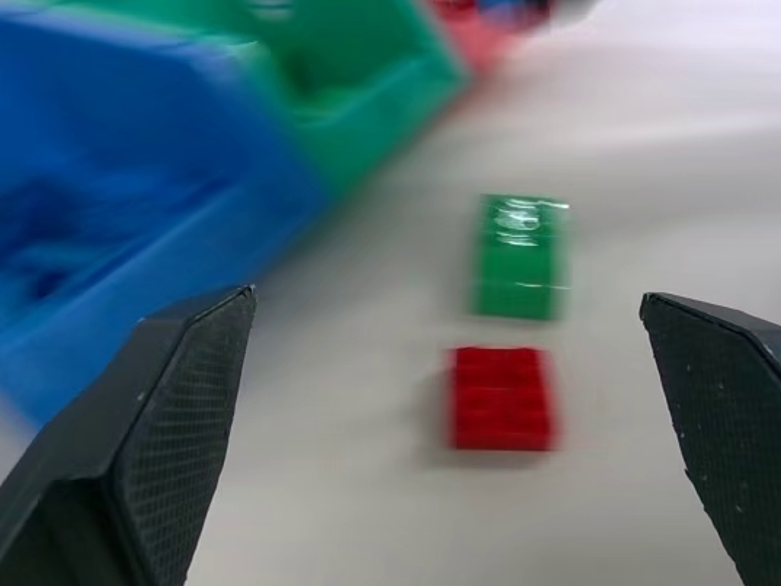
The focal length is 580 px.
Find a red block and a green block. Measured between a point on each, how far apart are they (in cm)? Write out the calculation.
Red block: at (502, 409), depth ≈ 17.3 cm
Green block: at (521, 255), depth ≈ 21.7 cm
Gap across the image ≈ 5.0 cm
Depth gap = 21.7 - 17.3 = 4.4 cm
Distance = √(gap across the image² + depth gap²) = √(5.0² + 4.4²) = 6.7 cm
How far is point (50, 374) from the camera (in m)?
0.156
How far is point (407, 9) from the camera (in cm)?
29.0
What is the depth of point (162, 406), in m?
0.065
